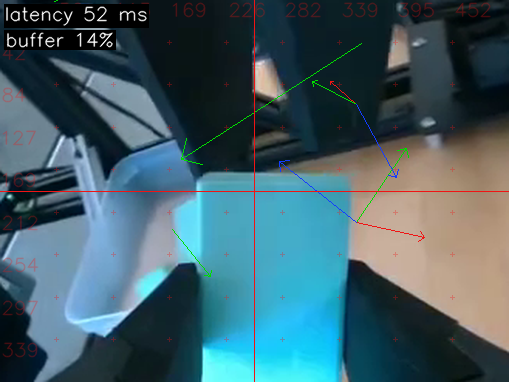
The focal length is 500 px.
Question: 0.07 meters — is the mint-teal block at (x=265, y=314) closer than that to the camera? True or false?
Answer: False

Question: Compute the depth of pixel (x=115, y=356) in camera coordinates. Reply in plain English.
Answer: From the look of it, pixel (x=115, y=356) is 0.063 meters from the camera.

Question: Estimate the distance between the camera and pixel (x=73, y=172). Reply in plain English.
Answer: In camera coordinates, pixel (x=73, y=172) has a depth of 0.648 meters.

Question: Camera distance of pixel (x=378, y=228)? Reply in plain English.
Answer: The range from the camera to pixel (x=378, y=228) is 0.396 meters.

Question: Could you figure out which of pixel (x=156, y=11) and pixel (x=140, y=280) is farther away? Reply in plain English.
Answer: Of the pair pixel (x=156, y=11) and pixel (x=140, y=280), the one farther out is pixel (x=140, y=280).

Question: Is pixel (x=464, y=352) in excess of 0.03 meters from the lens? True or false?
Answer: True

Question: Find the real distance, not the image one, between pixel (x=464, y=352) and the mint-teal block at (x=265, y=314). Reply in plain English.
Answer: The mint-teal block at (x=265, y=314) lies at a distance from pixel (x=464, y=352) of about 0.043 meters.

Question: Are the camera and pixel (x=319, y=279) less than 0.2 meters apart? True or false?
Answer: True

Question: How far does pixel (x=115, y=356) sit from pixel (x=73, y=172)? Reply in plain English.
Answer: The real-world distance between pixel (x=73, y=172) and pixel (x=115, y=356) is approximately 0.626 meters.

